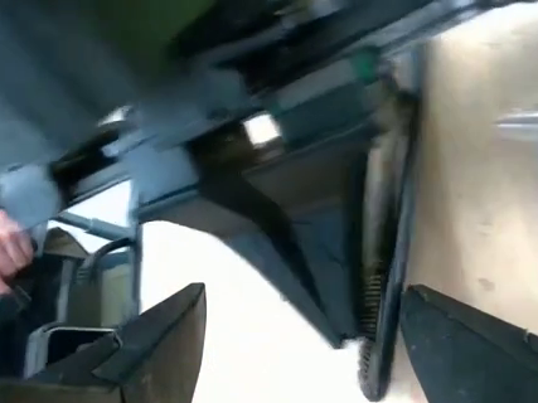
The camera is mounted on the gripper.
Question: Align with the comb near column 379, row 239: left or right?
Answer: right

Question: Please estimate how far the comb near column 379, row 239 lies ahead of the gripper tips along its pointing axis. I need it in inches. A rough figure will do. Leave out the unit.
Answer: 1

